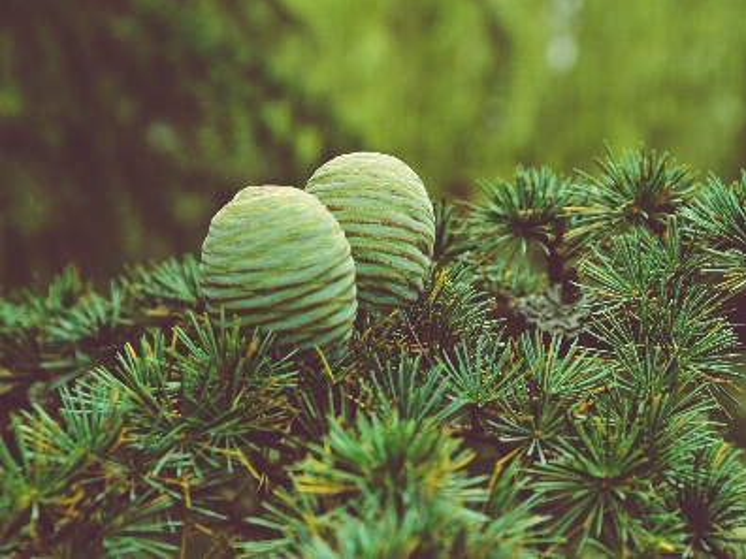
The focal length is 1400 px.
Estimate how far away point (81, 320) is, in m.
0.70
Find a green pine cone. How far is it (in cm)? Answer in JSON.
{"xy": [281, 268], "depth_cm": 52.7}
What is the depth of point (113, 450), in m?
0.48
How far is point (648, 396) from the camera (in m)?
0.51
